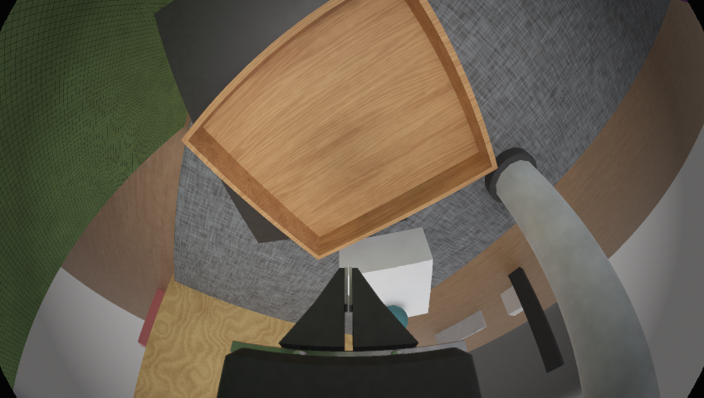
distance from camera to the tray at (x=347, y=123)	0.263 m
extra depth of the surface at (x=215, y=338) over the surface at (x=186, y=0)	0.293 m
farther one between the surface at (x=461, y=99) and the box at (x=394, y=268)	The box at (x=394, y=268)
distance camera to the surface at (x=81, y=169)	0.309 m
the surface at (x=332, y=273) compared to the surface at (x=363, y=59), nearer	The surface at (x=363, y=59)
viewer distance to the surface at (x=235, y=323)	0.505 m
